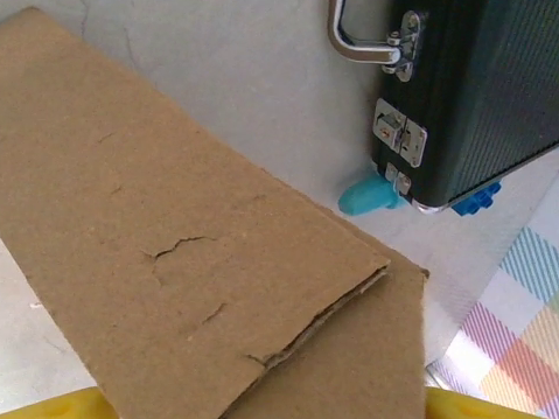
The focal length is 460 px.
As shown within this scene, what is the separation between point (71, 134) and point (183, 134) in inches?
1.21

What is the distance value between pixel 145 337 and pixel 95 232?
2.9 cm

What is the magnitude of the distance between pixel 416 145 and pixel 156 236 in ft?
0.650

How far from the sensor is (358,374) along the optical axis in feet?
0.248

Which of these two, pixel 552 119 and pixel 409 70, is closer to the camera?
pixel 409 70

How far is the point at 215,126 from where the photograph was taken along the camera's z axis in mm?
237

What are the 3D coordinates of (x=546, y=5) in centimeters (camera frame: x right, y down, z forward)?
(11.5, -8.8, 20.8)

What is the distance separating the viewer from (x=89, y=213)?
0.324 feet

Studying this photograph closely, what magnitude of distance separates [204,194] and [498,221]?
20.83 inches

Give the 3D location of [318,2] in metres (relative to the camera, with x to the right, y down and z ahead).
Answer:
(0.018, -0.098, 0.224)

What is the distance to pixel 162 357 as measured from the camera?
0.076 meters

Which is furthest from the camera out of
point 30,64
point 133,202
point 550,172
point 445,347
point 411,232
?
point 445,347

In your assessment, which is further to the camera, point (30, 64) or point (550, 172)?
point (550, 172)

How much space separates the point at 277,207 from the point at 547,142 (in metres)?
0.279

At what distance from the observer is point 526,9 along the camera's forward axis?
202 mm

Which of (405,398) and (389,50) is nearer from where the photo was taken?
(405,398)

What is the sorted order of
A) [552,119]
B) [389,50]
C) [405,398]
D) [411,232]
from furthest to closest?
[411,232], [552,119], [389,50], [405,398]

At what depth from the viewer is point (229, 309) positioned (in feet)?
0.264

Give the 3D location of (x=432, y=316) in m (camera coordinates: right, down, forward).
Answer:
(0.222, 0.156, 0.667)

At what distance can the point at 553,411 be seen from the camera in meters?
0.681

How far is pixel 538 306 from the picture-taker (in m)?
0.638

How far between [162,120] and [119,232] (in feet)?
0.108

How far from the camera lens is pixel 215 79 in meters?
0.220
